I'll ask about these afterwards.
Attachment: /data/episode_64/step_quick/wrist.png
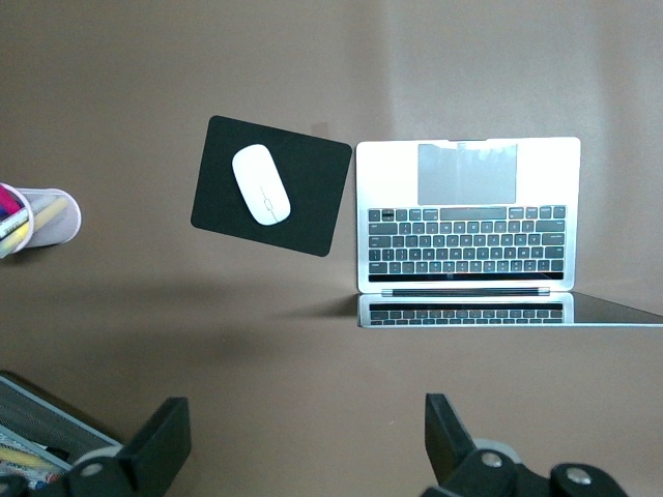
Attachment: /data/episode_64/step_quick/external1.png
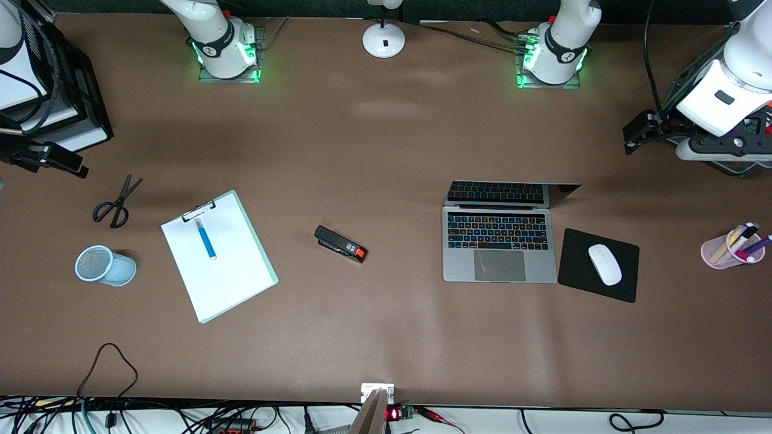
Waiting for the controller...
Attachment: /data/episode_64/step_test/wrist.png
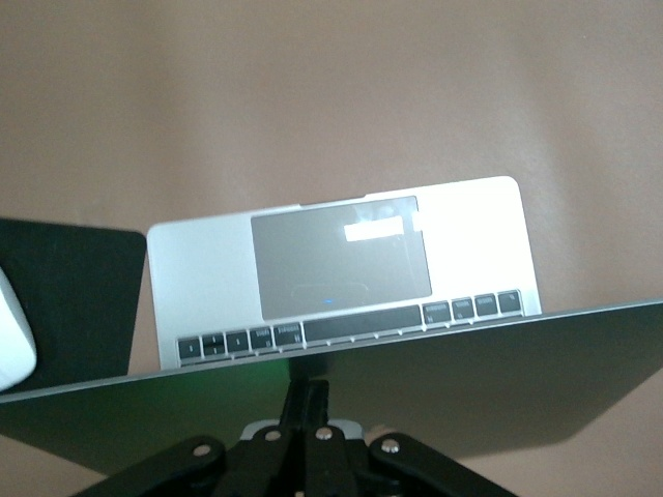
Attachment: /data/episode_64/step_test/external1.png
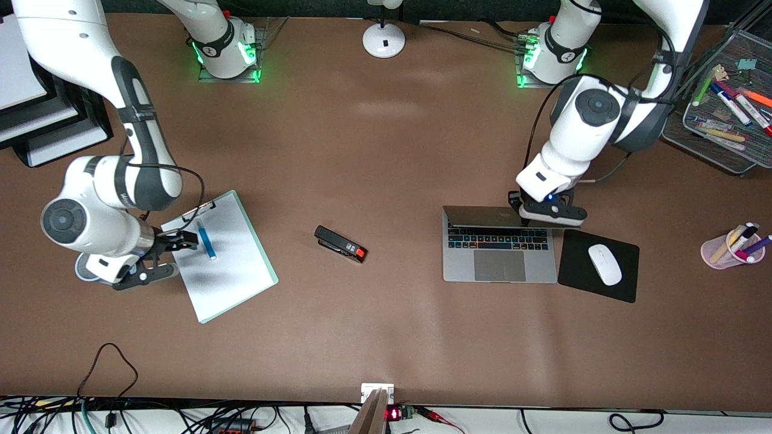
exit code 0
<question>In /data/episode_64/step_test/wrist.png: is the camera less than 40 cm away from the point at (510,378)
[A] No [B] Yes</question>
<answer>B</answer>
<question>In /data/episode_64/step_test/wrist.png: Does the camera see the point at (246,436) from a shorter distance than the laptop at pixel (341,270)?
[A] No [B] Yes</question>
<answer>B</answer>
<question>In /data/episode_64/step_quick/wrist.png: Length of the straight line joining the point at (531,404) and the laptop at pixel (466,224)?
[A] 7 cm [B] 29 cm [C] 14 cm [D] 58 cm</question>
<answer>B</answer>
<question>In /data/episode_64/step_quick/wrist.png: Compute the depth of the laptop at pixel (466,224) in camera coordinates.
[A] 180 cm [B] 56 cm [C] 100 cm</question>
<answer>B</answer>
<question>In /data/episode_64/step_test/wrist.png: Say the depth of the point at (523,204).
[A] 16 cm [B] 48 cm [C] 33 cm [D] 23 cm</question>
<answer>C</answer>
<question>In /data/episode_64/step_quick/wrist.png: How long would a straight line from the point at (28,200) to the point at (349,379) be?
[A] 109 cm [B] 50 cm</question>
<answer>B</answer>
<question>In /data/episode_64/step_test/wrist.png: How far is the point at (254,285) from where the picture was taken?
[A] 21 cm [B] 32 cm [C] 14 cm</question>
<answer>B</answer>
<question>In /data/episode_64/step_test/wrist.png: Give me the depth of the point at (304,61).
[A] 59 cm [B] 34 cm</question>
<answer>B</answer>
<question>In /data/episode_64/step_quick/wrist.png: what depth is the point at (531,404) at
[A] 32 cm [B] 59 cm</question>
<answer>B</answer>
